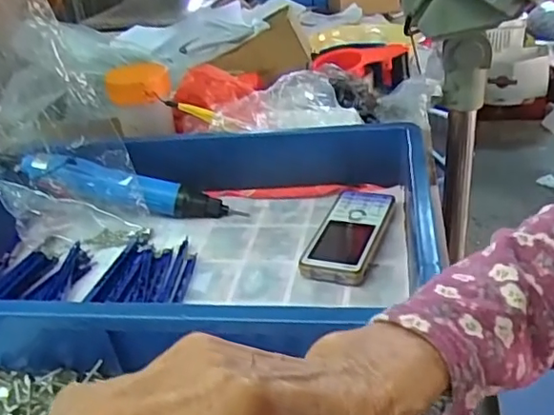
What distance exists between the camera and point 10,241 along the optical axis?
58.4 centimetres

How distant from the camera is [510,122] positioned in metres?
2.72

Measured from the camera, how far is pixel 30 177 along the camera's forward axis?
592 mm

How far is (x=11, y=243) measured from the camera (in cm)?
58.4

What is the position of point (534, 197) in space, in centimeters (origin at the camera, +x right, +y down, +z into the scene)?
(89.9, -3.5, 201.6)

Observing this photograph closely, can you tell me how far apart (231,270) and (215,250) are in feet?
0.12

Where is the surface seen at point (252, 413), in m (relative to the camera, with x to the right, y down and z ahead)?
(-0.007, 0.060, 0.166)

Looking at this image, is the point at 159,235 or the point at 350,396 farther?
the point at 159,235

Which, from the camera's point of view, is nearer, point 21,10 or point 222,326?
point 222,326

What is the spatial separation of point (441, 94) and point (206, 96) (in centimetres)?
31.9

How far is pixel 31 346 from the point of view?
446 millimetres

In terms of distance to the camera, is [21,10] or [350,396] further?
[21,10]

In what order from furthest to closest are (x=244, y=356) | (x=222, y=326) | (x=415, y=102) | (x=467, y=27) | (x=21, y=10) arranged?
(x=21, y=10) > (x=415, y=102) > (x=467, y=27) > (x=222, y=326) > (x=244, y=356)

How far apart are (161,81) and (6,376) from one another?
0.38 metres

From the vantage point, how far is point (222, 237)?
57.0 cm

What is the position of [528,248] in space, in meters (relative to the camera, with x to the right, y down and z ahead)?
(0.123, 0.020, 0.282)

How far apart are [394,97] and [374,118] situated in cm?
4.3

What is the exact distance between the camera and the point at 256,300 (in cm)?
47.5

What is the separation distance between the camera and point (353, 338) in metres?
0.24

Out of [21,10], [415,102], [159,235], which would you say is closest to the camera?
[159,235]

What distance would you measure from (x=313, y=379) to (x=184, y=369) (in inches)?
1.80

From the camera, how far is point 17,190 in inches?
23.11

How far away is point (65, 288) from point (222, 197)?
18.8cm
